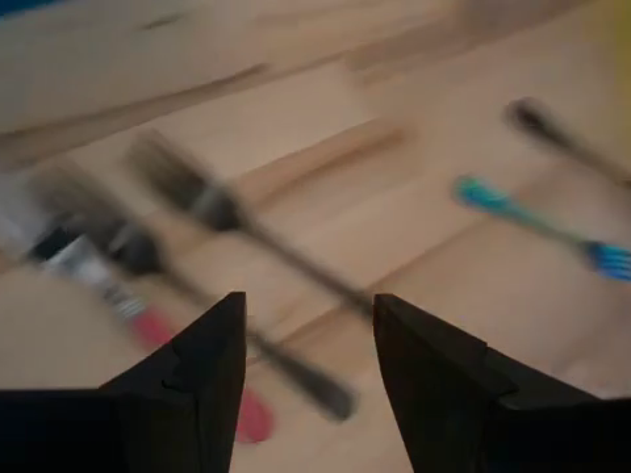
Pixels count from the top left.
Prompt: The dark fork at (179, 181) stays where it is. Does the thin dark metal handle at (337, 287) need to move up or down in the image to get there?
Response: up

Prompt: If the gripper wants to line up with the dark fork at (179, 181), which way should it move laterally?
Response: left

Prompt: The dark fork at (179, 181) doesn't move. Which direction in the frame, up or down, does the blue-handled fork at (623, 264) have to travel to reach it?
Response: up

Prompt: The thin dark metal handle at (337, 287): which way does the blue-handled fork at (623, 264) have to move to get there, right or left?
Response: left

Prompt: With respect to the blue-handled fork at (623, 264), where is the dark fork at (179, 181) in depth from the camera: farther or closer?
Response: closer

